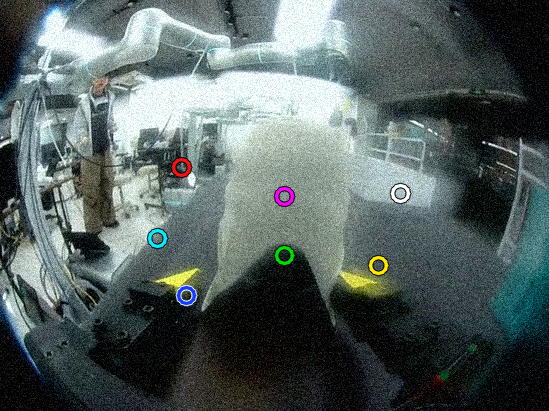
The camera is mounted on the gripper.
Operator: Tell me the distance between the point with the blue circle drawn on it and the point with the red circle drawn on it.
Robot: About 226.2 centimetres
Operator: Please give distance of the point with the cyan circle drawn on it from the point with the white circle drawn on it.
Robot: About 53.5 centimetres
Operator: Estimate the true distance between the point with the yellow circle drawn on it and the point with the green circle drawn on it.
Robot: About 15.8 centimetres
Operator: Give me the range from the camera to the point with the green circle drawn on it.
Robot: About 6.8 centimetres
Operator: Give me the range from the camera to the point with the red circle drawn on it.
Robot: About 201.2 centimetres
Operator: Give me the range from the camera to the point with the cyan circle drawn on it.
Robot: About 18.6 centimetres
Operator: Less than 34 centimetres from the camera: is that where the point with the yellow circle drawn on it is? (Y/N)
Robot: Y
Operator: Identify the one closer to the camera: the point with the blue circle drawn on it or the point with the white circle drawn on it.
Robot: The point with the blue circle drawn on it
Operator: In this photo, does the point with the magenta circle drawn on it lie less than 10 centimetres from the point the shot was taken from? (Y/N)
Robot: Y
